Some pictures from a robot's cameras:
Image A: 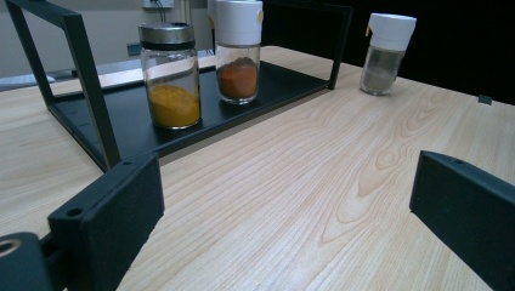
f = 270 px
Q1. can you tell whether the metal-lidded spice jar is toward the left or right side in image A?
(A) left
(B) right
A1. (A) left

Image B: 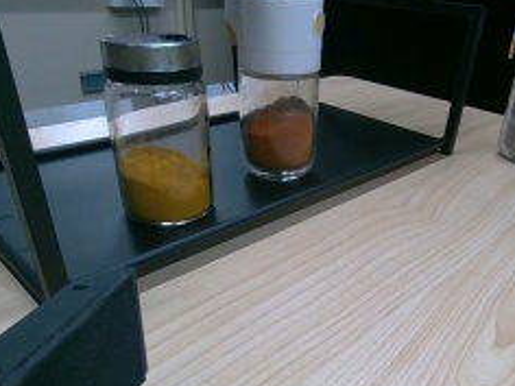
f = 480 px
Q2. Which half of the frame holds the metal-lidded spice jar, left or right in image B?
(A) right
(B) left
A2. (B) left

